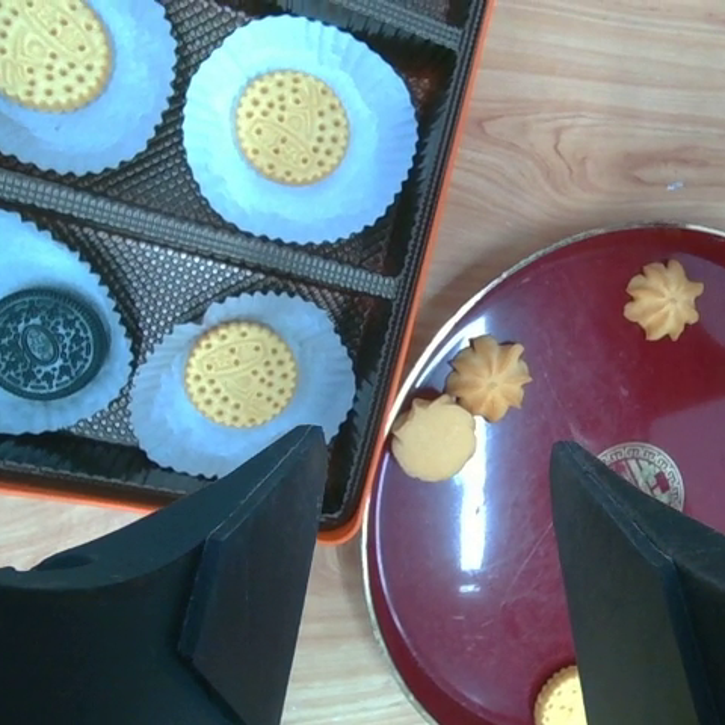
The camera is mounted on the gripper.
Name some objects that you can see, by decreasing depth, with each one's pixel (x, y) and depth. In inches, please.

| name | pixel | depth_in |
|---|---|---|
| flower-shaped cookie | [663, 298] | 13.3 |
| flower-shaped cookie | [488, 378] | 12.6 |
| round beige cookie | [432, 441] | 12.1 |
| white paper liner | [376, 165] | 11.3 |
| round beige cookie | [237, 373] | 11.2 |
| round beige cookie | [292, 127] | 10.9 |
| white paper liner | [166, 426] | 10.9 |

